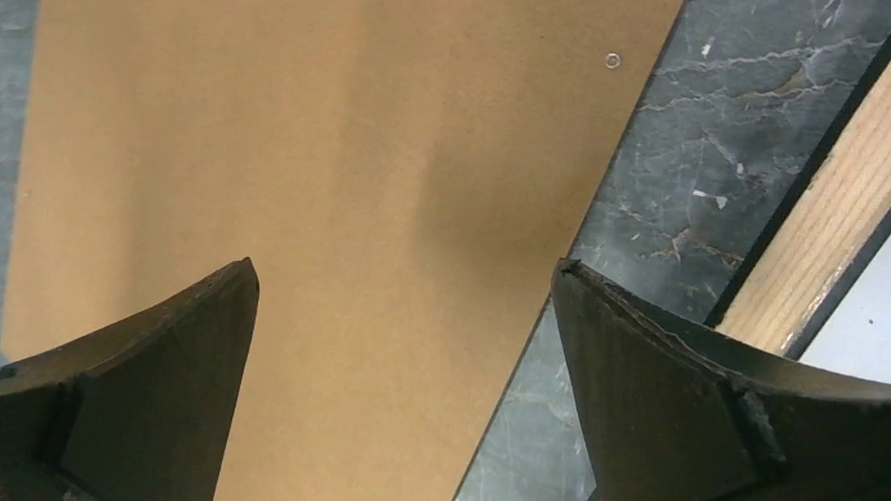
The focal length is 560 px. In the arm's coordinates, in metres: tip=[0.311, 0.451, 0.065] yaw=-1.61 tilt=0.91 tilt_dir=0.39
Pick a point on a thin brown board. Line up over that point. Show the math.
Thin brown board: at (330, 102)
Spot straight below the gripper: (476, 245)
Offset right in the picture ≈ -0.060 m
Offset up in the picture ≈ 0.053 m
Picture right, in the arm's axes = (cos(yaw), sin(yaw)) = (cos(-1.61), sin(-1.61)) = (-0.039, -0.999)
Picture up, in the arm's axes = (-sin(yaw), cos(yaw)) = (0.999, -0.039)
Move = offset right × picture right + offset up × picture up = -0.060 × (-0.039, -0.999) + 0.053 × (0.999, -0.039) = (0.055, 0.058) m
New position = tip + move = (0.311, 0.451) + (0.055, 0.058) = (0.366, 0.509) m
Length of the move = √(0.055² + 0.058²) = 0.080 m
Lined up to begin with (within 0.02 m)? 0.080 ≥ 0.02, so no
